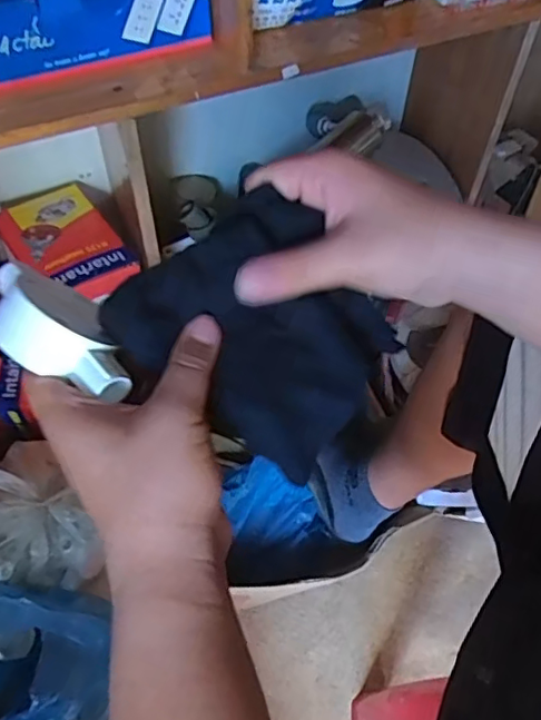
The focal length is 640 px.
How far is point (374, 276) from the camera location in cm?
33.0

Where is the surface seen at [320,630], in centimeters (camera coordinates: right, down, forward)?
(7.4, 40.7, 96.0)

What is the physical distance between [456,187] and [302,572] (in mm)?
593

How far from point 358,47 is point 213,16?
0.506 feet

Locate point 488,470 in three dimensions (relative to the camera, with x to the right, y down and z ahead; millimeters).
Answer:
(184, 93, 539)

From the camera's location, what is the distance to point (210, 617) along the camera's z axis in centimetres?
26.3

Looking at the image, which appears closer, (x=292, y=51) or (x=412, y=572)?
(x=292, y=51)

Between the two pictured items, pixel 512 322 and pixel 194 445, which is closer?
pixel 194 445

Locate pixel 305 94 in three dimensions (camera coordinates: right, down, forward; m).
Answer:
(0.051, -0.386, 0.932)

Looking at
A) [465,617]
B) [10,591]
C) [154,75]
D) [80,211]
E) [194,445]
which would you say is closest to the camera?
[194,445]

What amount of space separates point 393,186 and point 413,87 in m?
0.617

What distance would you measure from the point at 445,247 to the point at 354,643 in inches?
31.13

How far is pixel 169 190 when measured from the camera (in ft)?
3.087

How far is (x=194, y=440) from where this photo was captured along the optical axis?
289 millimetres

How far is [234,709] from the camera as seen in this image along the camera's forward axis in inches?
9.64

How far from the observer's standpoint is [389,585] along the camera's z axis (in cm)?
100.3

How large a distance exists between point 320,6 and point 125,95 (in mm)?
227

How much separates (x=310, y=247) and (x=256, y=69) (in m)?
0.386

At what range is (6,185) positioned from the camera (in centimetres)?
84.8

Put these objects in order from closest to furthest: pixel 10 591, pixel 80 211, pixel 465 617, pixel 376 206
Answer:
pixel 376 206 < pixel 10 591 < pixel 80 211 < pixel 465 617

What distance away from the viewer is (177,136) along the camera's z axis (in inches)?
35.66

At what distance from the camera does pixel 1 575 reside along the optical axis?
74.0 centimetres

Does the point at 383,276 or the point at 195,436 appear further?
the point at 383,276
